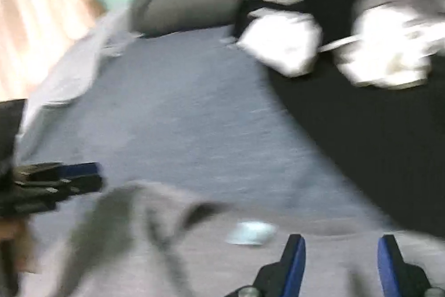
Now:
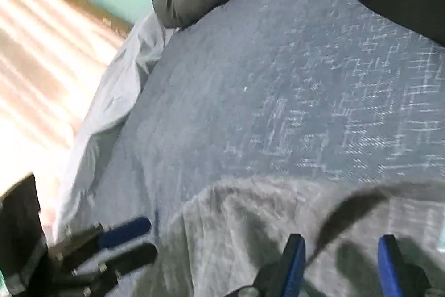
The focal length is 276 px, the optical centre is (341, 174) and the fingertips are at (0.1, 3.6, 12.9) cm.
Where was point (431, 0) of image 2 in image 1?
[303, 91]
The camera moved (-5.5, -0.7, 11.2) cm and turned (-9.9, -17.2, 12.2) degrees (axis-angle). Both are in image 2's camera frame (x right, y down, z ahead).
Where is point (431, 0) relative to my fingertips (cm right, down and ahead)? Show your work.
In image 1: (303, 91)
Lens distortion: too large to triangulate
Depth by eye: about 17.6 cm
Right of the camera: about 7.1 cm
Down from the camera: about -13.7 cm
From the fingertips = (right, down, depth) - fingertips = (7.1, -13.7, 17.6) - (0.1, 3.6, 12.9) = (7.0, -17.3, 4.7) cm
Between the fingers? no
